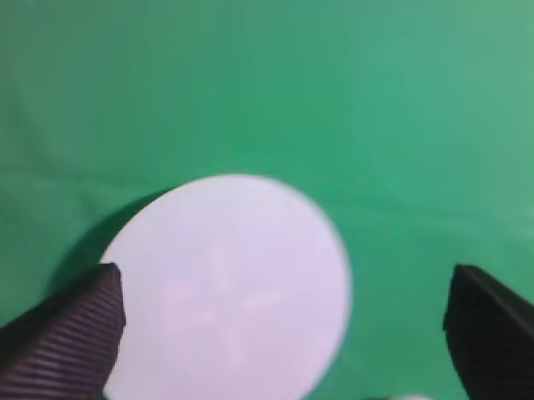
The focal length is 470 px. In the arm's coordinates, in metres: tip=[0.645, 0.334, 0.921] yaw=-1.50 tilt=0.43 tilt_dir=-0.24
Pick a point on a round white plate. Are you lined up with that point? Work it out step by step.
Round white plate: pixel (228, 298)
Going straight down, the gripper lands at: (256, 251)
Error right in the image ≈ -0.013 m
Error up in the image ≈ -0.022 m
Image right, in the arm's axes = (cos(yaw), sin(yaw)) = (cos(-1.50), sin(-1.50)) = (0.071, -0.997)
Image up, in the arm's axes = (-sin(yaw), cos(yaw)) = (0.997, 0.071)
Move = error right * image right + error up * image up = -0.013 * (0.071, -0.997) + (-0.022) * (0.997, 0.071) = (-0.023, 0.011) m
New position = tip + move = (0.645, 0.334) + (-0.023, 0.011) = (0.622, 0.345) m
Distance to move = sqrt((-0.023)^2 + 0.011^2) = 0.025 m
Lined up (within 0.02 m)? 0.025 >= 0.02, so no
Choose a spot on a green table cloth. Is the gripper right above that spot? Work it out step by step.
Green table cloth: pixel (358, 104)
Going straight down, the gripper lands at: (256, 251)
Error right in the image ≈ 0.050 m
Error up in the image ≈ 0.071 m
Image right, in the arm's axes = (cos(yaw), sin(yaw)) = (cos(-1.50), sin(-1.50)) = (0.071, -0.997)
Image up, in the arm's axes = (-sin(yaw), cos(yaw)) = (0.997, 0.071)
Move = error right * image right + error up * image up = 0.050 * (0.071, -0.997) + 0.071 * (0.997, 0.071) = (0.074, -0.045) m
New position = tip + move = (0.645, 0.334) + (0.074, -0.045) = (0.719, 0.289) m
Distance to move = sqrt(0.074^2 + (-0.045)^2) = 0.087 m
Lined up (within 0.02 m)? 0.087 >= 0.02, so no
